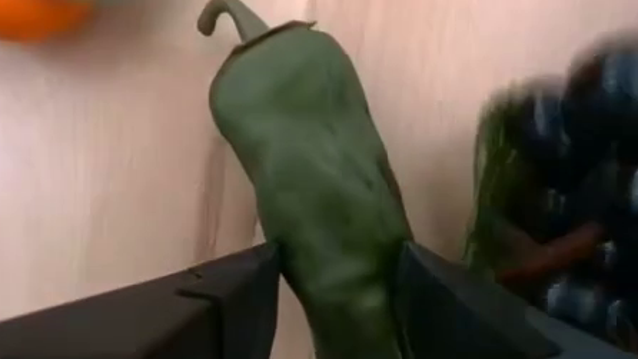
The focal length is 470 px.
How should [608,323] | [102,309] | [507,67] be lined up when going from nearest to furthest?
[102,309] < [608,323] < [507,67]

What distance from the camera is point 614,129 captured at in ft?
0.256

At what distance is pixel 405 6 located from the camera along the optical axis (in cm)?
12.5

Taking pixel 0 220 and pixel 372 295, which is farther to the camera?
pixel 0 220

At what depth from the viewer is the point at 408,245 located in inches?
3.86

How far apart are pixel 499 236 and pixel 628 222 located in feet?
0.086

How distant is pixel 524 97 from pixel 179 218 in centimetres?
8.7

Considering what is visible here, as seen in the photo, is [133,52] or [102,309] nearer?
[102,309]

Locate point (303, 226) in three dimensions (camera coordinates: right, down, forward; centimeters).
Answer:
(-0.3, 1.0, 9.7)

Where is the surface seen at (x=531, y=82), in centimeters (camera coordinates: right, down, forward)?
(5.4, -2.5, 12.2)

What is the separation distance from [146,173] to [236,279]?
0.064 meters

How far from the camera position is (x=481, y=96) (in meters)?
0.122

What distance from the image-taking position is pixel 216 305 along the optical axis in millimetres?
61

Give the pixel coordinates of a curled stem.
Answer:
[248,22]

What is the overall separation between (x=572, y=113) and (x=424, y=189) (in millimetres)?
44

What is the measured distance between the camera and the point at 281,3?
126 millimetres

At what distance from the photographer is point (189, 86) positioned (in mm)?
125

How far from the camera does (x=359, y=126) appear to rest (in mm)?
102
